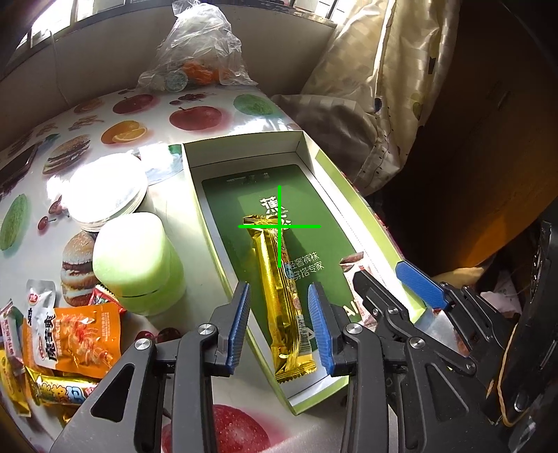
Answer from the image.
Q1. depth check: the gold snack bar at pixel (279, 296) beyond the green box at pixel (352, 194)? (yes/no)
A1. No.

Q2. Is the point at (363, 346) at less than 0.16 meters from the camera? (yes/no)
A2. Yes.

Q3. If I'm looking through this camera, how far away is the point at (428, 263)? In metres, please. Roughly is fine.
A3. About 0.72 meters.

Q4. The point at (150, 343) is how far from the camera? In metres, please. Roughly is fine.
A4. About 0.07 meters.

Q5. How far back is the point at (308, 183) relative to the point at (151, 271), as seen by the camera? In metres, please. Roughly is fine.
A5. About 0.15 meters.

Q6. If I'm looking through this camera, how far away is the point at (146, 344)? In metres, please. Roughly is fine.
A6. About 0.06 meters.

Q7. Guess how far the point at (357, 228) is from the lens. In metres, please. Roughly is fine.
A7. About 0.21 meters.

